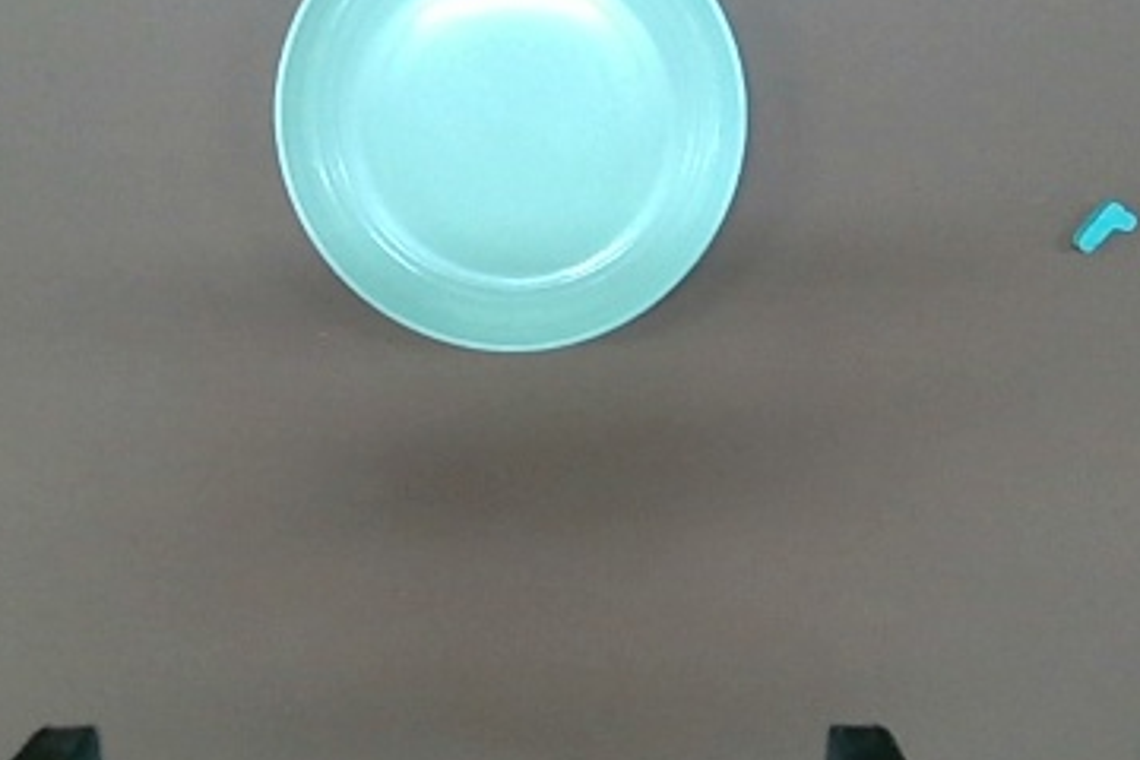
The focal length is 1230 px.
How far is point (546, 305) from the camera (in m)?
0.539
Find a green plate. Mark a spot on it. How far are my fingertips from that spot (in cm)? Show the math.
Where the fingertips would meet: at (468, 753), depth ≈ 16.4 cm
Green plate: at (511, 87), depth ≈ 53.2 cm
Ahead = object depth - fingertip depth = 53.2 - 16.4 = 36.8 cm
Right of the fingertips ≈ -0.4 cm
Down from the fingertips ≈ -15.0 cm
Total distance = √(ahead² + right² + down²) = √(36.8² + (-0.4)² + (-15.0)²) = 39.7 cm
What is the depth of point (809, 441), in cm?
56.7
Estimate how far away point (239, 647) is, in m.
0.591
